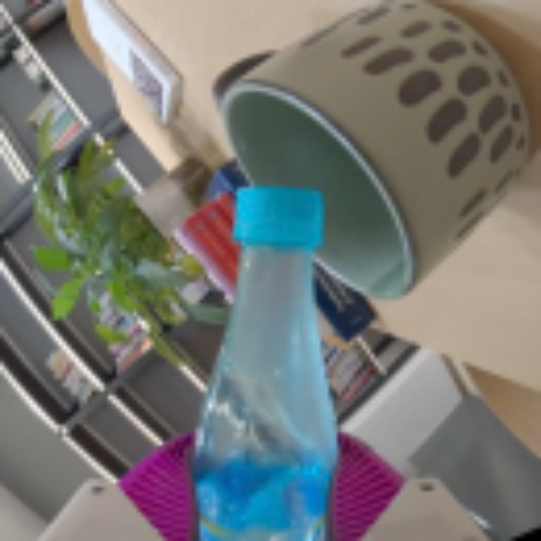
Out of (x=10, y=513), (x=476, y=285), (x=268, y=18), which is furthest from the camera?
(x=10, y=513)

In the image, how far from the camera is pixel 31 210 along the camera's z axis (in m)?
1.747

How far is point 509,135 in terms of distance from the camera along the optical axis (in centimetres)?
9.9

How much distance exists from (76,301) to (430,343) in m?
2.008

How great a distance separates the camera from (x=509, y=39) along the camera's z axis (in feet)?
0.293

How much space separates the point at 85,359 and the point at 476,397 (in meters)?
2.500

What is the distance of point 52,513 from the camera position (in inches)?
74.03

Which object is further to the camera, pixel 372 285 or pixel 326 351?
pixel 326 351

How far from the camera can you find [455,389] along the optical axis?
2202 mm

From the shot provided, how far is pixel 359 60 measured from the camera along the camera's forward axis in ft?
0.294

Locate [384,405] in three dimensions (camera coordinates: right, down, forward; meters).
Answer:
(0.705, 0.815, 2.035)

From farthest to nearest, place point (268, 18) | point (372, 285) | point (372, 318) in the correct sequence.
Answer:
point (372, 318) → point (268, 18) → point (372, 285)

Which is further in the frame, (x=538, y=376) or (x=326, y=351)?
(x=326, y=351)

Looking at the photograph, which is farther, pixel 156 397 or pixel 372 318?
pixel 156 397

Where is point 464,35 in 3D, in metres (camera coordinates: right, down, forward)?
(0.069, -0.083, 0.093)

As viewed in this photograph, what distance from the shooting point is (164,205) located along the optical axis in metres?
0.607

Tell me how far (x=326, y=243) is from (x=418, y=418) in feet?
7.814

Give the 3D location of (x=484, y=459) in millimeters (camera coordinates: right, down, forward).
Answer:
(1283, 1093, 1640)

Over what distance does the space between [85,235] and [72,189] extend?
0.073 m

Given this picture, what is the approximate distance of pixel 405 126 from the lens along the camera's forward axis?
0.282 feet

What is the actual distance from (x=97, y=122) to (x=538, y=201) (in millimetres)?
1892

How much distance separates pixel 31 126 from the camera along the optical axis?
1725 millimetres

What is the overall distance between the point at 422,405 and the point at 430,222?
2.414 meters
